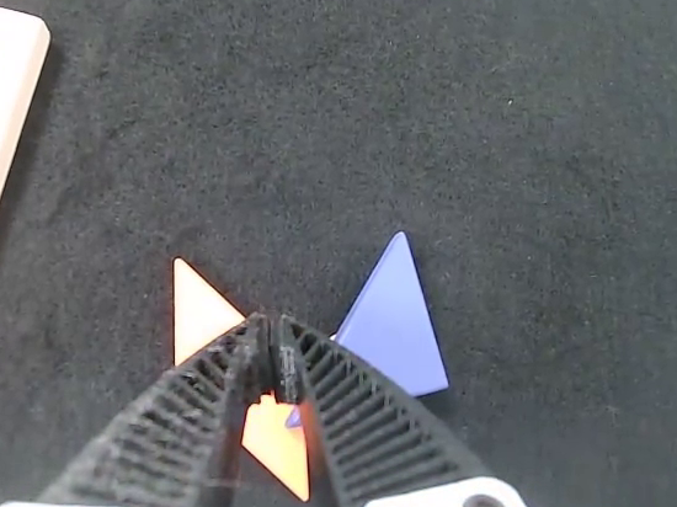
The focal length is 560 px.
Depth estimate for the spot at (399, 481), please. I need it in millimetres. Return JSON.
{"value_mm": 86}
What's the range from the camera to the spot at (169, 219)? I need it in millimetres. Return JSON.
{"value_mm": 172}
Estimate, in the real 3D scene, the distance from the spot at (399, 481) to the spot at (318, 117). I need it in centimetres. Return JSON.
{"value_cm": 13.5}
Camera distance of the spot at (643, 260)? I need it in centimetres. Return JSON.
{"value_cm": 20.3}
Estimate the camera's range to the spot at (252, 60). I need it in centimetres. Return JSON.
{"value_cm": 19.3}
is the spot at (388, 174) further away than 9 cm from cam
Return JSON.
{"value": true}
